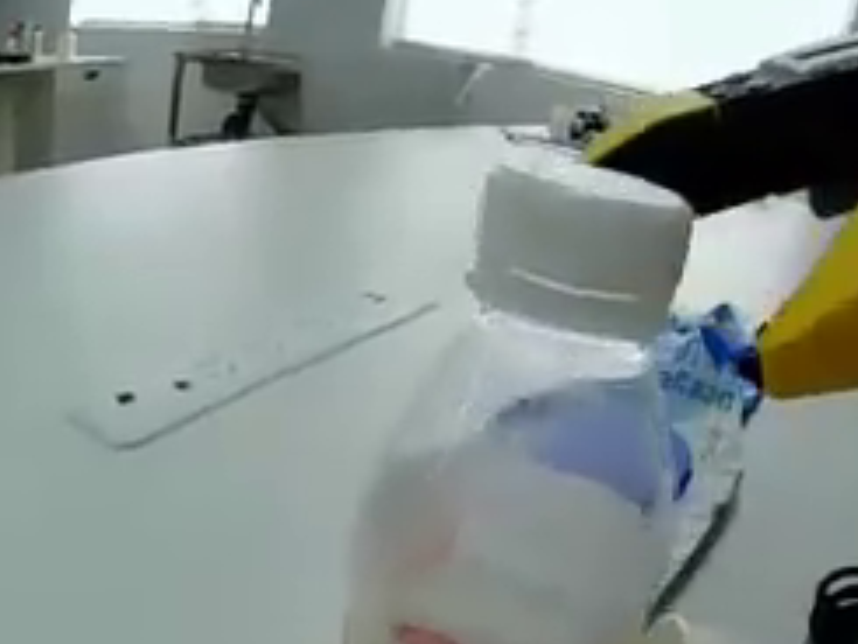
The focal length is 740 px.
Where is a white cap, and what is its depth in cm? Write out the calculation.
Location: (583, 246)
Edges: (481, 227), (680, 266)
Size in the image = sqrt((680 - 481)**2 + (266 - 227)**2) = 203 px
Actual size ~ 2.9 cm
Depth = focal length * actual size / size in the image = 740 * 2.9 / 203 = 10.6 cm
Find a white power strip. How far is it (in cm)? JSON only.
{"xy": [145, 404], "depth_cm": 35.4}
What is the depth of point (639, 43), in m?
2.353
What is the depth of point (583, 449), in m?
0.109
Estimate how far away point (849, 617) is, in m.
0.289
